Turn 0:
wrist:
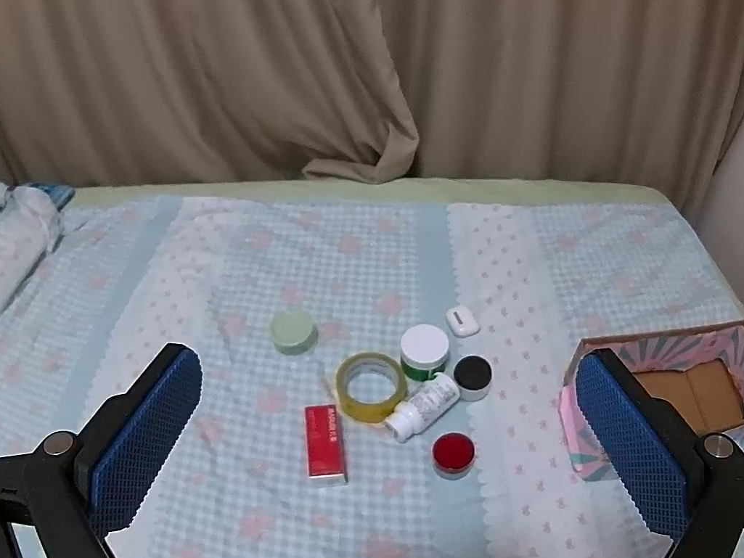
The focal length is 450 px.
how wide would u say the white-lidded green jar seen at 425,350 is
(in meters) 0.076
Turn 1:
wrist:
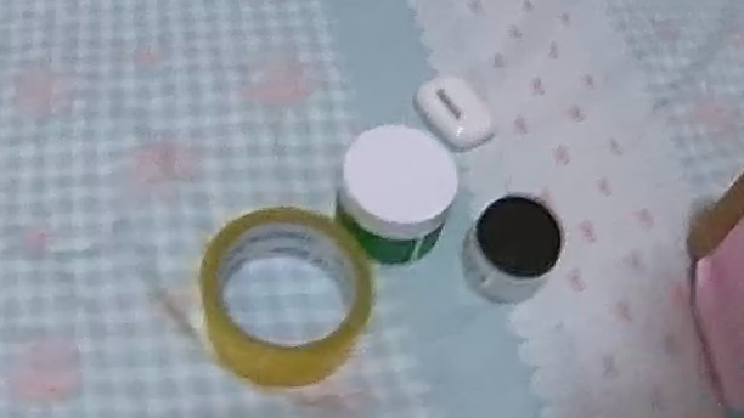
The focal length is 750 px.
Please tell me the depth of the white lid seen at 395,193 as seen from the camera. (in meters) 0.452
